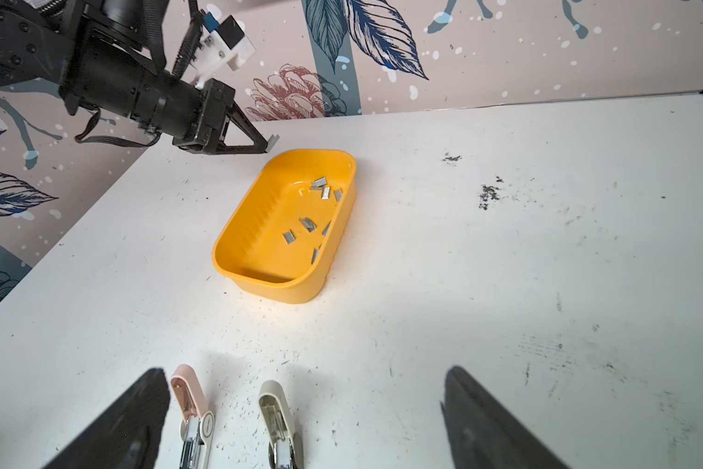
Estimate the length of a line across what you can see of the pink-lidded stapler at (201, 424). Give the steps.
True span ≈ 3.4 cm
Edges: (181, 426), (214, 423)
Span in pixels = √((214 - 181)² + (426 - 423)²) = 33 px
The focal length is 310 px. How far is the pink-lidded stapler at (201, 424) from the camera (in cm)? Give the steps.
Depth = focal length × true span / span in pixels = 310 × 3.4 / 33 = 31.9 cm
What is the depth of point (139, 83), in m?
0.30
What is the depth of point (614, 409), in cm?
26.8
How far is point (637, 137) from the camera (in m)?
0.44
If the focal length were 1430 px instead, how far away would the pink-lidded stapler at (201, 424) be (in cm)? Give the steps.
Depth = focal length × true span / span in pixels = 1430 × 3.4 / 33 = 147.3 cm
